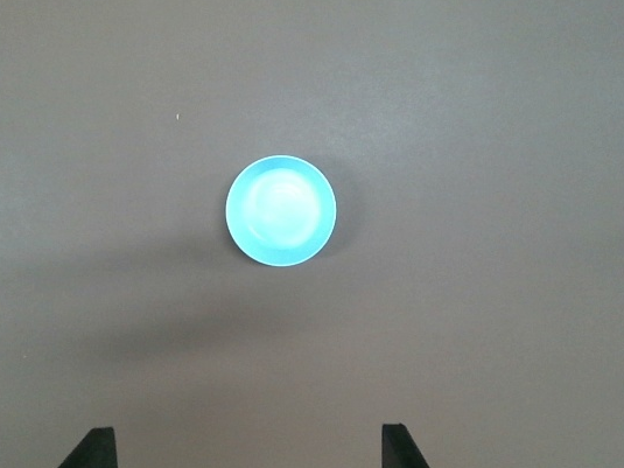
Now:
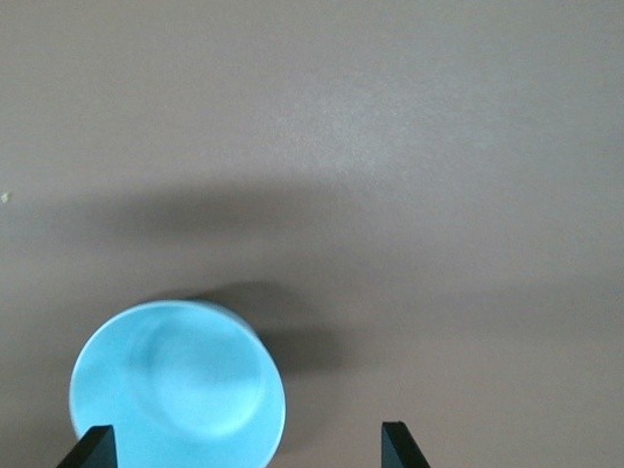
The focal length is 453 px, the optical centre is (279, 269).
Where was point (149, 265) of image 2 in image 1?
[258, 146]
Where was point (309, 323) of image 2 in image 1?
[345, 174]
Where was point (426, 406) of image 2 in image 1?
[411, 218]
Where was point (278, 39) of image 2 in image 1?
[323, 21]
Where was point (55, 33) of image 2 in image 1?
[207, 23]
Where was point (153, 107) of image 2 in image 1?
[259, 60]
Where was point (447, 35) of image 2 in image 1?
[409, 15]
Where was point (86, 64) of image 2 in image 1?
[224, 38]
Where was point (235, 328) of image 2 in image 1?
[305, 178]
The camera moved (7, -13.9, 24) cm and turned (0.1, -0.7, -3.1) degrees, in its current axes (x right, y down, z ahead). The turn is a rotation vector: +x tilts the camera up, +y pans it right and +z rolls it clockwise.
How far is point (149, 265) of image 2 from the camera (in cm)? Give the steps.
Match in image 1: (258, 146)
Lens distortion: small
Without the rotation = (258, 146) rotated by (-0.1, 0.7, 3.1) degrees = (270, 146)
Parallax in x = 270 − 149 = 121 px
Pixels from centre = 270 − 279 = -9 px
Depth = (focal length × move right − pixels from centre × move ahead) ÷ parallax = (453 × 7 − (-9) × 24) ÷ 121 = (3171 − (-216)) ÷ 121 = 3387 ÷ 121 = 28.0 cm
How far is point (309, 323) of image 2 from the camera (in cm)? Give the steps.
Match in image 1: (345, 174)
Lens distortion: small
Without the rotation = (345, 174) rotated by (-0.1, 0.7, 3.1) degrees = (356, 179)
Parallax in y = 179 − 323 = -144 px
Pixels from centre = 179 − 269 = -90 px
Depth = (focal length × move down − pixels from centre × move ahead) ÷ parallax = (453 × (-13.9) − (-90) × 24) ÷ (-144) = (-6296.7 − (-2160)) ÷ (-144) = -4136.7 ÷ (-144) = 28.7 cm
